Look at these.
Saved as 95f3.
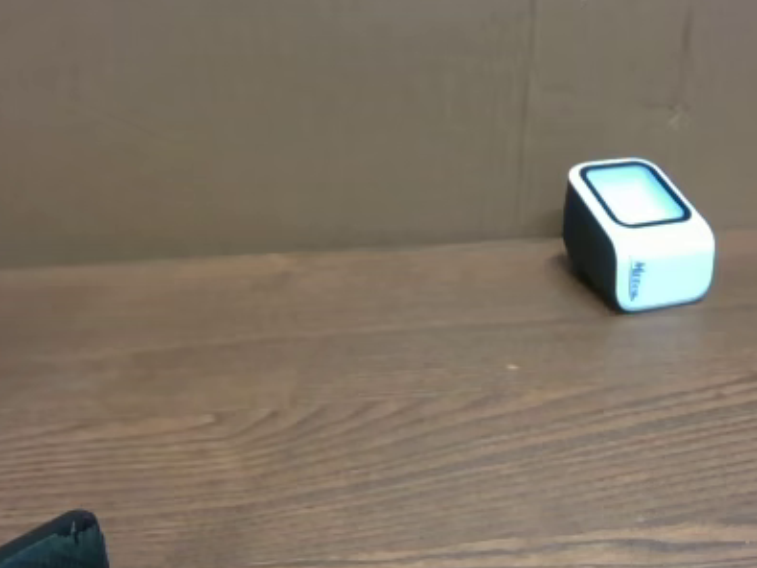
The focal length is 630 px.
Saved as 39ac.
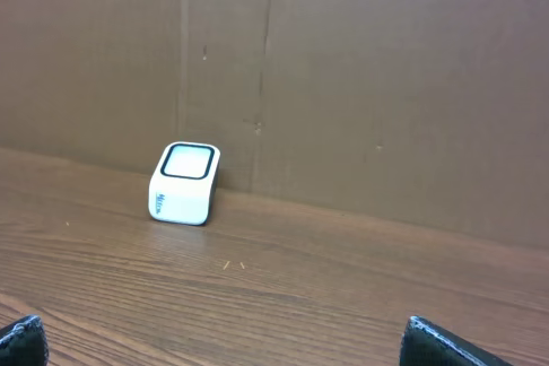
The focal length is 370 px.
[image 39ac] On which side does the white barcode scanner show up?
left
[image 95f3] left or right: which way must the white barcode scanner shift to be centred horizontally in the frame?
left
